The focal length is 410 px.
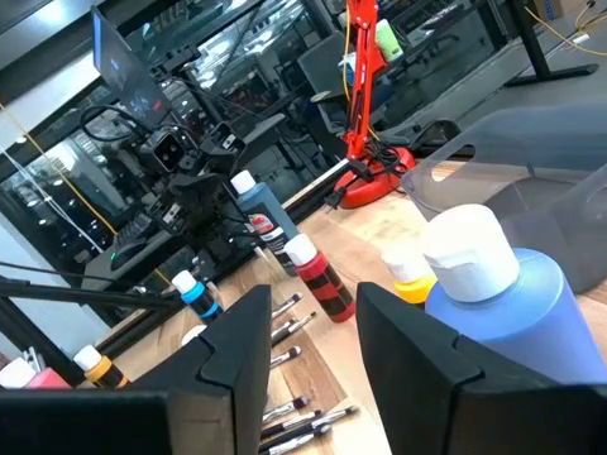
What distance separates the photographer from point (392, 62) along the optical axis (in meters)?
2.286

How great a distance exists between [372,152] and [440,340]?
0.629 m

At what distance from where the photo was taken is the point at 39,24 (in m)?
2.998

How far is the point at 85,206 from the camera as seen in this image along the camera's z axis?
11.027ft

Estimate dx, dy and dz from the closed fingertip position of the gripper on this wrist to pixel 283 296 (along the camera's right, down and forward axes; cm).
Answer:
(-3.2, 7.6, 45.2)

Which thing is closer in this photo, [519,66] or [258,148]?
[258,148]

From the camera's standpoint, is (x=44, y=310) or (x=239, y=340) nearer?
(x=239, y=340)

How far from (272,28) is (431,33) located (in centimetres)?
149.9

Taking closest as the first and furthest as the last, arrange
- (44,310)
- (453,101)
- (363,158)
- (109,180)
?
(363,158) < (44,310) < (109,180) < (453,101)

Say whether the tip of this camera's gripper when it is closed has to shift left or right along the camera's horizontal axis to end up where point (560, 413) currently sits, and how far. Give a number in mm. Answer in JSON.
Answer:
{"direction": "right", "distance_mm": 20}

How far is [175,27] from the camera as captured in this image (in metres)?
3.180

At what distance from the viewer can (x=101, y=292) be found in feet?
2.371

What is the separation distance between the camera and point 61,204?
3292 mm

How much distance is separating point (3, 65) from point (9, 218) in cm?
118.3

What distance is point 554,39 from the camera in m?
3.438

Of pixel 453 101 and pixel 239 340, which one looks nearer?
pixel 239 340

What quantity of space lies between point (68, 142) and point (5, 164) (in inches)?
20.30

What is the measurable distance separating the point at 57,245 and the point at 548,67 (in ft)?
13.313

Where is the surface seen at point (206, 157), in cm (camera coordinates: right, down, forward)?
(-13.8, -10.0, 57.5)

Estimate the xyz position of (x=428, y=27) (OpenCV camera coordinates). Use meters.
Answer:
(0.731, -1.183, 2.446)

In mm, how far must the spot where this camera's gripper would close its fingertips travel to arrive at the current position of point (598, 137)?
352

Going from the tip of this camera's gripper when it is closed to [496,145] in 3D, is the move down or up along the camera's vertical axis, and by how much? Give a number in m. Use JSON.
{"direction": "up", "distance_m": 0.104}

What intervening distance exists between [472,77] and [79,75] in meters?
3.518

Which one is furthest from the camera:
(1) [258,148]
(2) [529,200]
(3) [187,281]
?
(1) [258,148]

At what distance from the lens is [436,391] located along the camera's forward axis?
6.4cm

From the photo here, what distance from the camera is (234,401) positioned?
0.196ft

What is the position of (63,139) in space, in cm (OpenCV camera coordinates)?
(-197.4, -72.4, 324.8)
